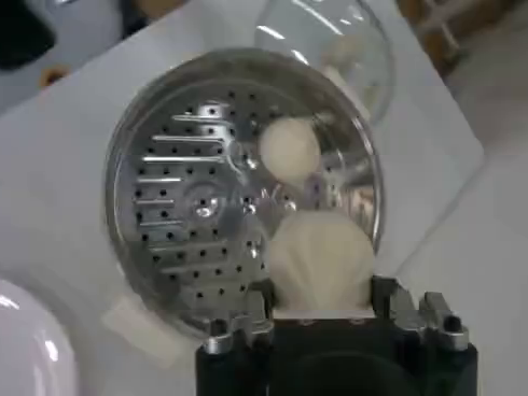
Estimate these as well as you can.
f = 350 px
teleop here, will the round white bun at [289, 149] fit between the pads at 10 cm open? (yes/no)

yes

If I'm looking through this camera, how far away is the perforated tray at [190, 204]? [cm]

39.3 cm

